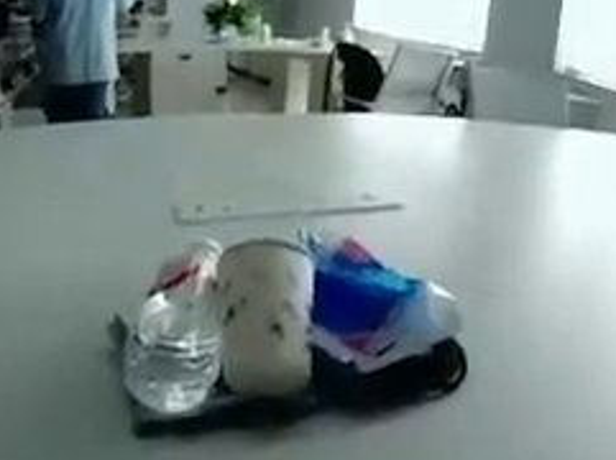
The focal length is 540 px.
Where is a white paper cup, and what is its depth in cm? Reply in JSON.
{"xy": [264, 277], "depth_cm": 33.0}
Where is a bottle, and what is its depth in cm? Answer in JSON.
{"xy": [175, 348], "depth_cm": 32.9}
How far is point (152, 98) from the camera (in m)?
3.141
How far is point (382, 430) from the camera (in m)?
0.332
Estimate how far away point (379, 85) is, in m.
2.492
